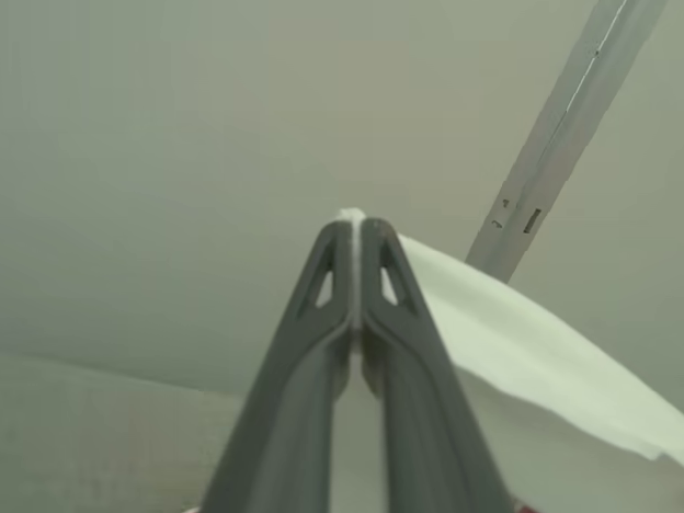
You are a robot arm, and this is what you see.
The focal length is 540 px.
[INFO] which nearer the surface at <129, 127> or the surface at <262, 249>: surface at <129, 127>
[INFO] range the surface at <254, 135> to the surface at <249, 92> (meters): 0.047
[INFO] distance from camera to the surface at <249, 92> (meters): 0.550
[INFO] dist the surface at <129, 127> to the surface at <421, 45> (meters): 0.321
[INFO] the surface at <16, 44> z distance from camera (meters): 0.500
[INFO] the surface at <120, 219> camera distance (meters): 0.602
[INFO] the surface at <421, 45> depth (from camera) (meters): 0.549
